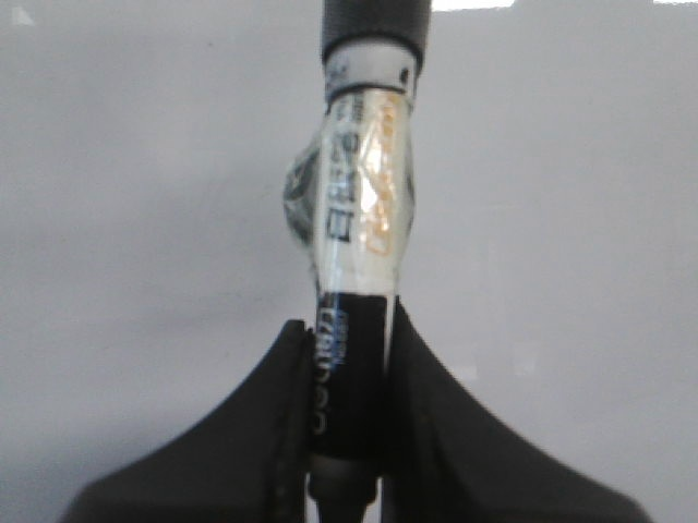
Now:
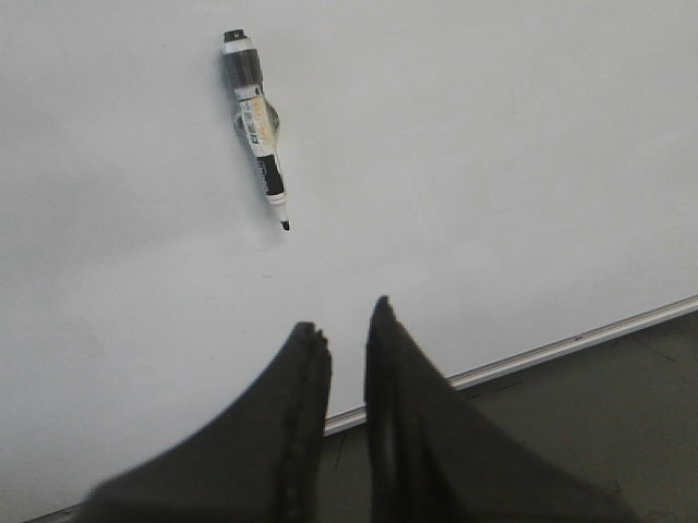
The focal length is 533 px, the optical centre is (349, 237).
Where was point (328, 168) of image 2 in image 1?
[426, 299]
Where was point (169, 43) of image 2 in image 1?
[220, 51]
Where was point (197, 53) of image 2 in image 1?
[263, 79]
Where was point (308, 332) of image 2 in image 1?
on the gripper
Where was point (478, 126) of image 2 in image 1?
[679, 283]
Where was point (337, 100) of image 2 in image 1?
[469, 198]
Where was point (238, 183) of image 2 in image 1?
[277, 294]
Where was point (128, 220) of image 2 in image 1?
[85, 318]
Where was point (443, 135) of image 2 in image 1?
[621, 285]
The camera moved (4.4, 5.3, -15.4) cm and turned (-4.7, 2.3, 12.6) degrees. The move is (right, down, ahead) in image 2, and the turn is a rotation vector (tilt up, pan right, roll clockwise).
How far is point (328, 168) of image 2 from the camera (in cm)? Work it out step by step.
In image 1: (426, 299)
Lens distortion: small
Without the rotation = (426, 299) rotated by (4.7, -2.3, -12.6) degrees = (411, 239)
Shift in x = 411 − 328 = 83 px
Pixels from centre = 411 − 349 = 62 px
Depth = (focal length × move right − pixels from centre × move ahead) ÷ shift = (533 × 4.4 − 62 × (-15.4)) ÷ 83 = (2345.2 − (-954.8)) ÷ 83 = 3300 ÷ 83 = 39.8 cm
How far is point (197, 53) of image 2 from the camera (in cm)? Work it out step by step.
In image 1: (263, 79)
Lens distortion: small
Without the rotation = (263, 79) rotated by (4.7, -2.3, -12.6) degrees = (200, 55)
Shift in x = 200 − 197 = 3 px, too small to triangulate
Depth ≈ 35.1 cm
